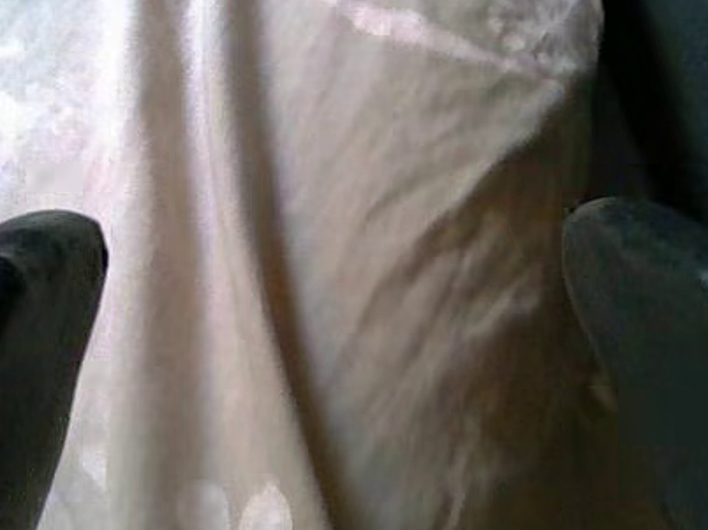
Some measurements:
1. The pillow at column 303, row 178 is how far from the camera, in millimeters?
The pillow at column 303, row 178 sits about 188 mm away.
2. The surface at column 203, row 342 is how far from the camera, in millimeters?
The surface at column 203, row 342 sits about 157 mm away.
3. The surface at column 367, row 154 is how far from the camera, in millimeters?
The surface at column 367, row 154 sits about 194 mm away.
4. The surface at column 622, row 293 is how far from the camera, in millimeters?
The surface at column 622, row 293 sits about 89 mm away.
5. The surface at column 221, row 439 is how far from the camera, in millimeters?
The surface at column 221, row 439 sits about 143 mm away.
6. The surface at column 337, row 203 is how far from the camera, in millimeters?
The surface at column 337, row 203 sits about 183 mm away.
